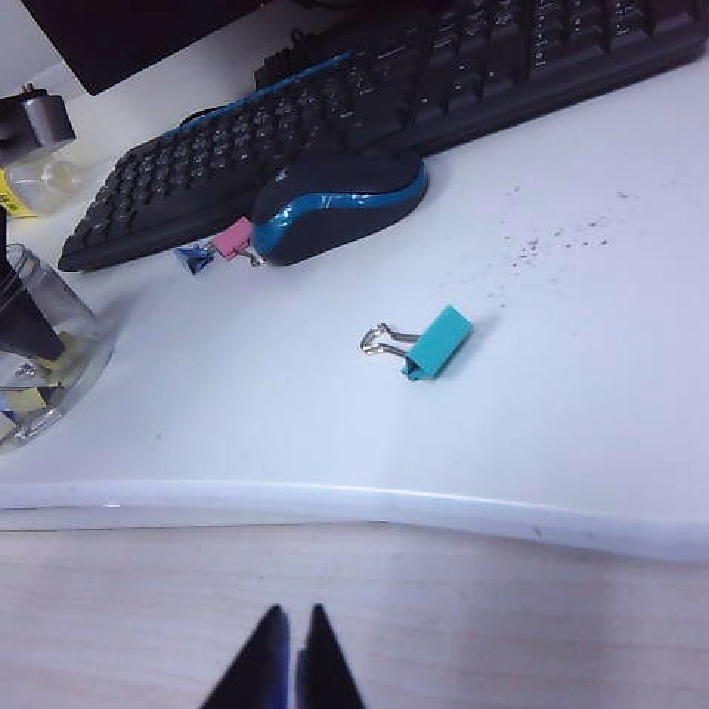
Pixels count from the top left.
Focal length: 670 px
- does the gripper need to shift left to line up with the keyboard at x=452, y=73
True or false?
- False.
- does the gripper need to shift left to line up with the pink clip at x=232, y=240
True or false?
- True.
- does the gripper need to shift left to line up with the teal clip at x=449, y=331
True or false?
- False.
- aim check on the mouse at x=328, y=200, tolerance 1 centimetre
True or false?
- False.
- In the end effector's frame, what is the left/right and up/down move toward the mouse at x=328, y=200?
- Left: 14 millimetres / down: 25 millimetres.
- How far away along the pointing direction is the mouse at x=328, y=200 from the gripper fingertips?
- 254 millimetres.
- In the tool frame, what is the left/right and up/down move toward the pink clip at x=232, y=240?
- Left: 77 millimetres / down: 71 millimetres.
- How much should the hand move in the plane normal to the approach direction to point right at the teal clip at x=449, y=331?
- Right: 36 millimetres / down: 35 millimetres.
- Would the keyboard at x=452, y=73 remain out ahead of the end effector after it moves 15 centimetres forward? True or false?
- True.
